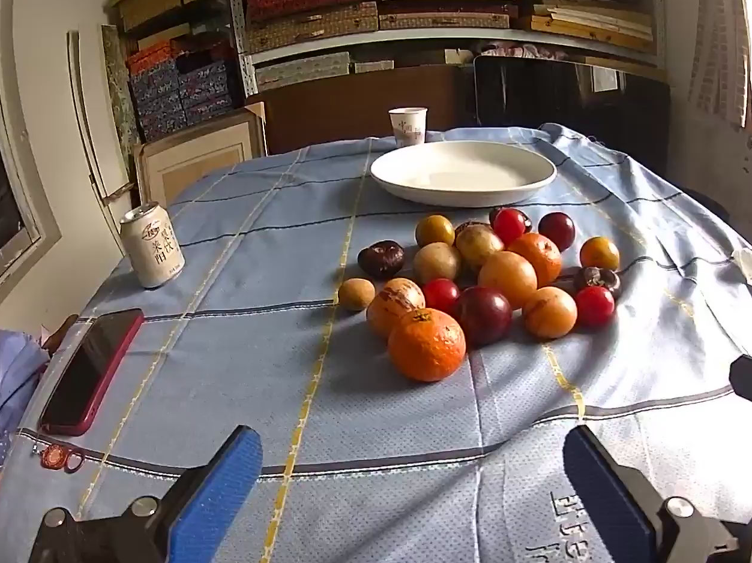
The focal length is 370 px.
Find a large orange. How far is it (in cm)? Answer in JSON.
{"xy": [428, 345], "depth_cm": 20.8}
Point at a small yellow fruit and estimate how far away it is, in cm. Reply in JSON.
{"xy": [354, 296], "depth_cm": 28.4}
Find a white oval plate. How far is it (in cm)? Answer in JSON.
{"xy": [461, 174], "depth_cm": 51.9}
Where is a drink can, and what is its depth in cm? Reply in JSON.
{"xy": [147, 236], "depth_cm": 32.0}
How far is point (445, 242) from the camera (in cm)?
33.3
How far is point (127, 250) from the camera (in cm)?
32.2
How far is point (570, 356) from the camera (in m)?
0.234
